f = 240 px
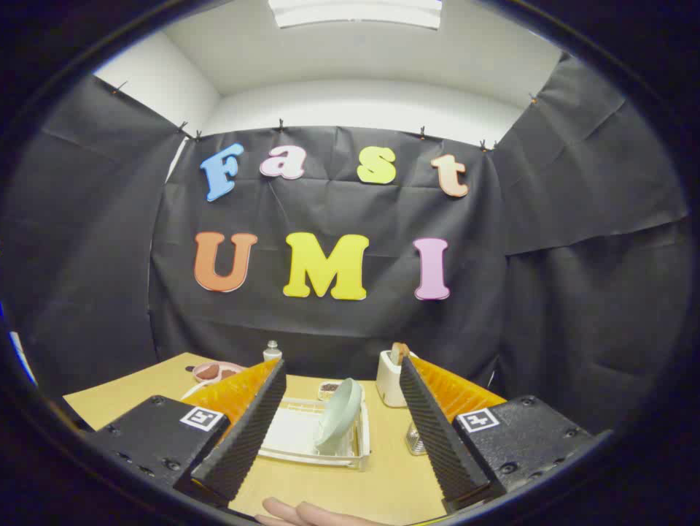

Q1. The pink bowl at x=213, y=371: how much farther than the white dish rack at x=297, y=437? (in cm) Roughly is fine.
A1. About 28 cm

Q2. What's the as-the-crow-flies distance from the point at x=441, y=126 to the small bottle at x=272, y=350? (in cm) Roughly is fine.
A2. About 159 cm

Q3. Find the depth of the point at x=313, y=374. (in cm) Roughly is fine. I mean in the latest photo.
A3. About 90 cm

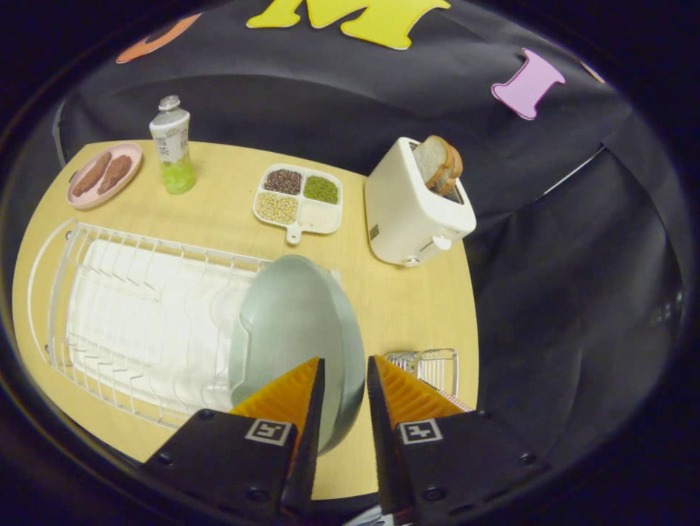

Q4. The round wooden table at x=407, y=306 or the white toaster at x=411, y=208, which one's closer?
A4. The white toaster

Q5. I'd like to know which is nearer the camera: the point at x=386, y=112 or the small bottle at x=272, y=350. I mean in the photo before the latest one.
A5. The small bottle at x=272, y=350

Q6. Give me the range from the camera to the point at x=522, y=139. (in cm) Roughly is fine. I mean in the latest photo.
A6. About 43 cm

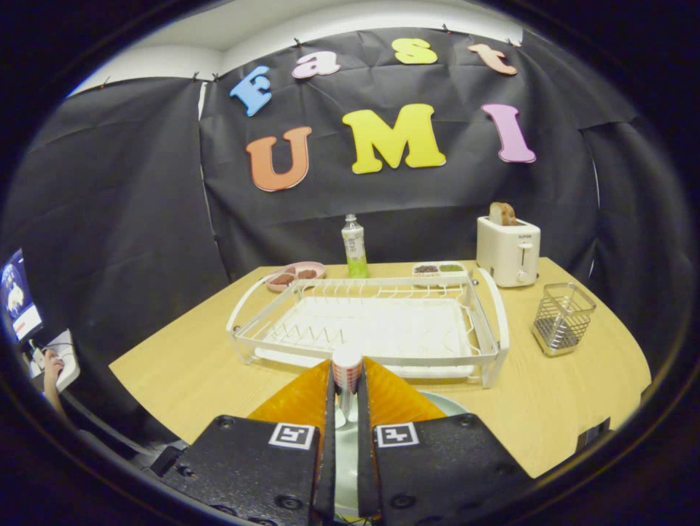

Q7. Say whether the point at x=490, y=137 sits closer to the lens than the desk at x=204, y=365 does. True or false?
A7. False

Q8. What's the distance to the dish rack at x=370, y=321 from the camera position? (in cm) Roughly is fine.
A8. About 46 cm

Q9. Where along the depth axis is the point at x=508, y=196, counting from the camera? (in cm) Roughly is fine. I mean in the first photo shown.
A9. About 94 cm

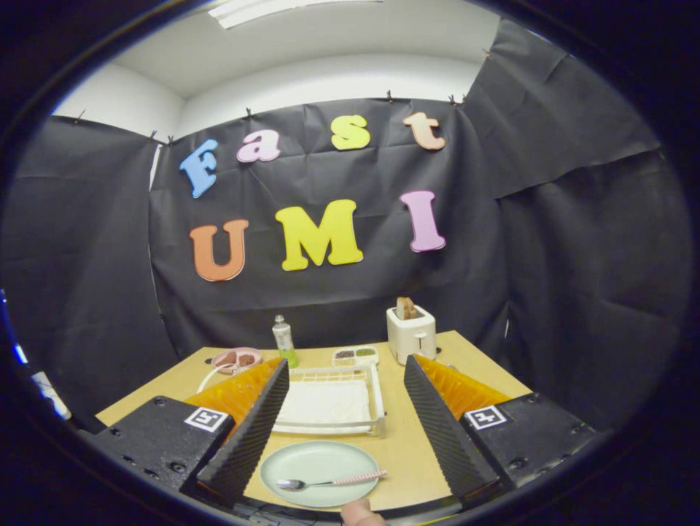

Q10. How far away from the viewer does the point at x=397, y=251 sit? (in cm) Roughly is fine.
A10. About 99 cm

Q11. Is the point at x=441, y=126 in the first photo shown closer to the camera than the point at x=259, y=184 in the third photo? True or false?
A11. False

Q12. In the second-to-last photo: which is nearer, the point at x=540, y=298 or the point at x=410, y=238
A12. The point at x=540, y=298

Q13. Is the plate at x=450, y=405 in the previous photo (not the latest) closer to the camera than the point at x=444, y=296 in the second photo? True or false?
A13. True

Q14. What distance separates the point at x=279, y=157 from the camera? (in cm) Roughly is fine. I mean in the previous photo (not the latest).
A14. About 85 cm

